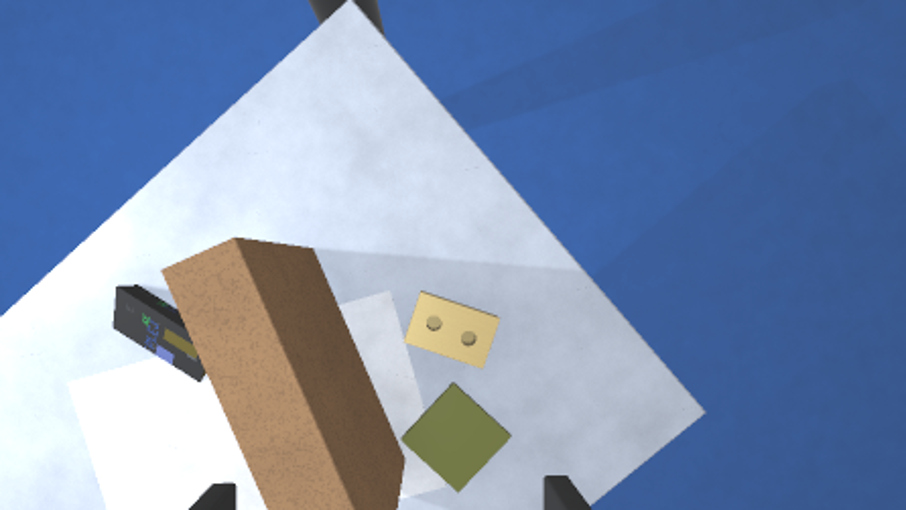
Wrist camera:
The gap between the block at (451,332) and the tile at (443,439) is 2.6 cm.
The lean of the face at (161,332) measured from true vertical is 58 deg.
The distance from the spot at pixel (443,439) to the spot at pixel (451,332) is 11.0 cm.
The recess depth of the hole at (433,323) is 1.9 cm.
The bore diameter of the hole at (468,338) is 1.4 cm.
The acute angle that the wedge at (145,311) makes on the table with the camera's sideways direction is 32 deg.
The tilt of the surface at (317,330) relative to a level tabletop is 90 deg.
